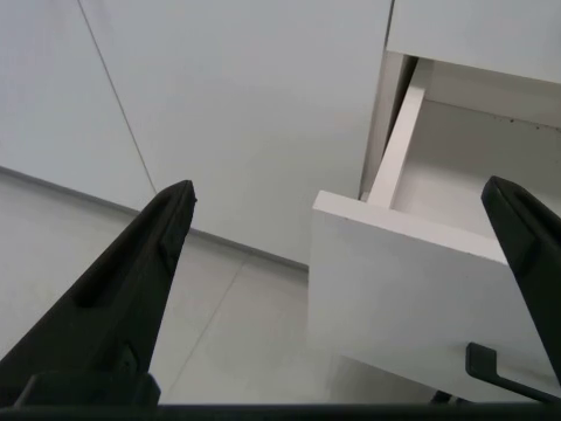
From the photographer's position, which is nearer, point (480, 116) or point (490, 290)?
point (490, 290)

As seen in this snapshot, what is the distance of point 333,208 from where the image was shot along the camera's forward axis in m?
0.243

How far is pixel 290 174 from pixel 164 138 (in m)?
0.208

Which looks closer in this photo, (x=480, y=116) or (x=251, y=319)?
(x=480, y=116)

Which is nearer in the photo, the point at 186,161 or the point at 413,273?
the point at 413,273

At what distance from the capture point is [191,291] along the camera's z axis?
75.9 centimetres

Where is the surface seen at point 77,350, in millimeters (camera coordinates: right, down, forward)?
(-38, 26, 73)

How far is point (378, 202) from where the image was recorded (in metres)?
0.292

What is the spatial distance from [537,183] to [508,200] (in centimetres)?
45.5

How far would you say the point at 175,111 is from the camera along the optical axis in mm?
552

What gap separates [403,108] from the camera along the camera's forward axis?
0.365 m

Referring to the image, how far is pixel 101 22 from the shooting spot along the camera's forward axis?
1.634 feet

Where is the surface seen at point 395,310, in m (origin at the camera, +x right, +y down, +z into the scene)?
(0.090, 0.078, 0.290)

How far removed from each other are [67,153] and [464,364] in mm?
734

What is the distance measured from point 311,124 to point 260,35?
117mm

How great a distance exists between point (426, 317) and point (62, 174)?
0.764 meters

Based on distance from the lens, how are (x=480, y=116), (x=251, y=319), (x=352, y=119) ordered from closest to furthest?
(x=352, y=119)
(x=480, y=116)
(x=251, y=319)

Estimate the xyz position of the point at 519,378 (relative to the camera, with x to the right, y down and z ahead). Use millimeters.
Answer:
(192, 135, 287)

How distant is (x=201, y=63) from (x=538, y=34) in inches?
14.32

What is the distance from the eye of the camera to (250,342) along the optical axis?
0.687 m

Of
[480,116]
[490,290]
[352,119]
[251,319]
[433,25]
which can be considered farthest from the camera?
[251,319]

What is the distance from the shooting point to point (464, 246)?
0.719ft

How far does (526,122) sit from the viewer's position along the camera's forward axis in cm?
55.3
